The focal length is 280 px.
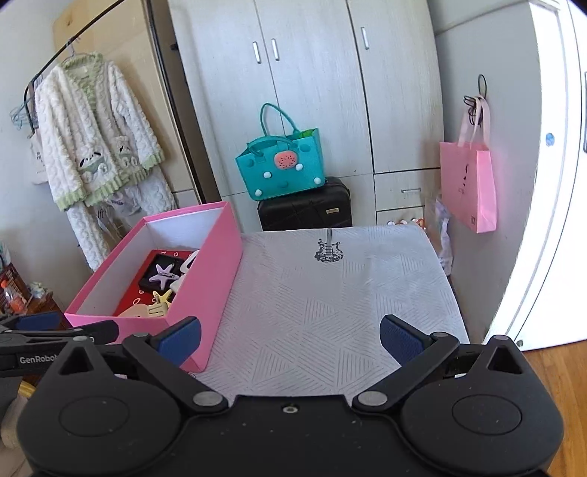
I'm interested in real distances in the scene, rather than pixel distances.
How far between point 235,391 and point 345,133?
3.495ft

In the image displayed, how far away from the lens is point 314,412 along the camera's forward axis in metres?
0.051

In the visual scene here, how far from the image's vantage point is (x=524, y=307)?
670 millimetres

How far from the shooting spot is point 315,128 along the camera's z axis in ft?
3.593

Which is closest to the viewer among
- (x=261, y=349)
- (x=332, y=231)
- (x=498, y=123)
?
(x=261, y=349)

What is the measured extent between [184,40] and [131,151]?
0.552 m

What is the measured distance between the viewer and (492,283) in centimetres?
76.9

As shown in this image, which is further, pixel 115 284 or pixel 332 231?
pixel 332 231

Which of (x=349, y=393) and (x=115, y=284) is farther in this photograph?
(x=115, y=284)

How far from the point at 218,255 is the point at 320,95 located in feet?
2.894

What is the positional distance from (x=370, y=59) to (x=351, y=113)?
0.252 meters

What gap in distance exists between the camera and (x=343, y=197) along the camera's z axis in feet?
3.396

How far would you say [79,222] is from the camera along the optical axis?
2.895 ft

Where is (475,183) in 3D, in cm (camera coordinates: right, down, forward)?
(55.9, -17.8, 71.4)

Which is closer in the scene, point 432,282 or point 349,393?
point 349,393

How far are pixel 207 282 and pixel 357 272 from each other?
23.5 cm

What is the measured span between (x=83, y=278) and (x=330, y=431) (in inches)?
73.42

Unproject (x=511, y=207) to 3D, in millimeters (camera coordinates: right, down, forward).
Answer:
(629, -101, 622)

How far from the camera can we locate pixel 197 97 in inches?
40.47

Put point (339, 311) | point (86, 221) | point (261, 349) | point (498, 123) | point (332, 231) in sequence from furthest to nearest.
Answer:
point (86, 221) → point (498, 123) → point (332, 231) → point (339, 311) → point (261, 349)

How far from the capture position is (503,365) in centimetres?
6.7

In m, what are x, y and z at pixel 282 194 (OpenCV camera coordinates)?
(-0.042, -0.169, 1.067)

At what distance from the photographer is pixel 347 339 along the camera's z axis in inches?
13.12
